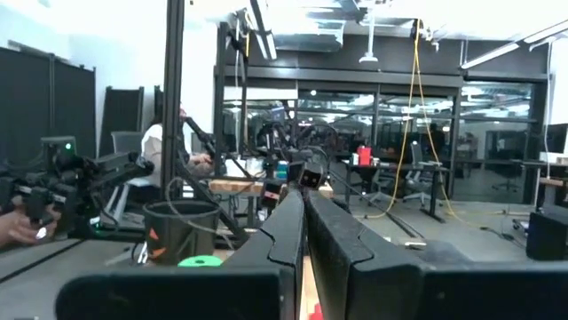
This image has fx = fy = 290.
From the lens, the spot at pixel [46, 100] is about 2.44 m away.
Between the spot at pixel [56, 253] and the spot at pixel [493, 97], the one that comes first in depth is the spot at pixel [56, 253].
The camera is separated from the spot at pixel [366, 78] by 4.45 m.
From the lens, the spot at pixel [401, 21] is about 3.84 m away.
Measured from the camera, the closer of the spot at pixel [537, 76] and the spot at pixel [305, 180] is the spot at pixel [305, 180].
